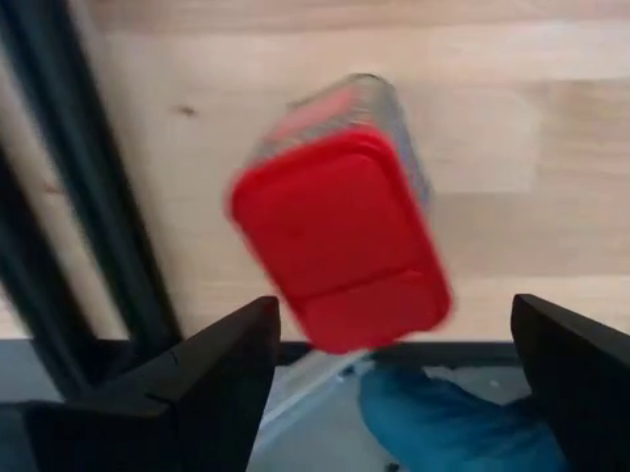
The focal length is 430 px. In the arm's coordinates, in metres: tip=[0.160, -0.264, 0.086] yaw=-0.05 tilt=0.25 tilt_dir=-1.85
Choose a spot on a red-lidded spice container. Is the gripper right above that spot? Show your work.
Red-lidded spice container: at (340, 236)
Going straight down, the gripper lands at: (390, 281)
Offset right in the picture ≈ -0.014 m
Offset up in the picture ≈ 0.015 m
Picture right, in the arm's axes = (cos(yaw), sin(yaw)) = (cos(-0.05), sin(-0.05)) = (0.999, -0.050)
Picture up, in the arm's axes = (-sin(yaw), cos(yaw)) = (0.050, 0.999)
Move = offset right × picture right + offset up × picture up = -0.014 × (0.999, -0.050) + 0.015 × (0.050, 0.999) = (-0.013, 0.016) m
Goal = tip + move = (0.160, -0.264) + (-0.013, 0.016) = (0.147, -0.248) m
Length of the move = √((-0.013)² + 0.016²) = 0.021 m
Lined up (within 0.02 m)? 0.021 ≥ 0.02, so no
